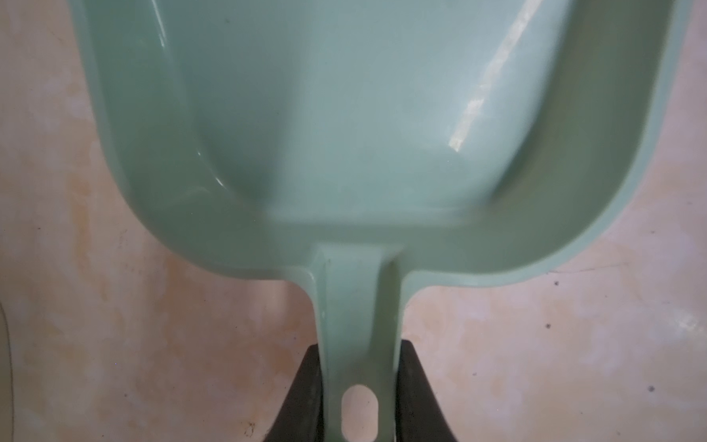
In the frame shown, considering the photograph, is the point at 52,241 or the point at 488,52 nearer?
the point at 488,52

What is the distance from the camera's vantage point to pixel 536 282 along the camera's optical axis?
10.5 centimetres

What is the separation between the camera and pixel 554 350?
0.365 ft

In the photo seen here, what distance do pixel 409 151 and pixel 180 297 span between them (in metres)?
0.125

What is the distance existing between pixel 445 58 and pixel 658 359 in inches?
5.39

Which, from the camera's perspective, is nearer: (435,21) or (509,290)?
(435,21)

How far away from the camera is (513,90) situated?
0.088 m

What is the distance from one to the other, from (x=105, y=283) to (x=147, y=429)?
8.7 cm

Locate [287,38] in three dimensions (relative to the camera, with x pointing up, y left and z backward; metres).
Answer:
(0.061, 0.024, -0.092)

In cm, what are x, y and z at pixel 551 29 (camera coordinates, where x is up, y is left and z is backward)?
(5.7, -6.3, -8.2)

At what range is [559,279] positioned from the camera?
10.3cm

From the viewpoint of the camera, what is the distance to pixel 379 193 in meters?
0.103

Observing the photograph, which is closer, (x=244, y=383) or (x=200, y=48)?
(x=200, y=48)

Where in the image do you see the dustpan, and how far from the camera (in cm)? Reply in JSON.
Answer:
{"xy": [362, 106], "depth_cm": 9.5}

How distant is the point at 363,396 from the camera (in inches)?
2.83

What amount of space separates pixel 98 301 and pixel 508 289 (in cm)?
19.7

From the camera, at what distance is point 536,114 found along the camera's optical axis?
0.090 metres

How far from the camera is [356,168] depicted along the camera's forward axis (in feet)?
0.332
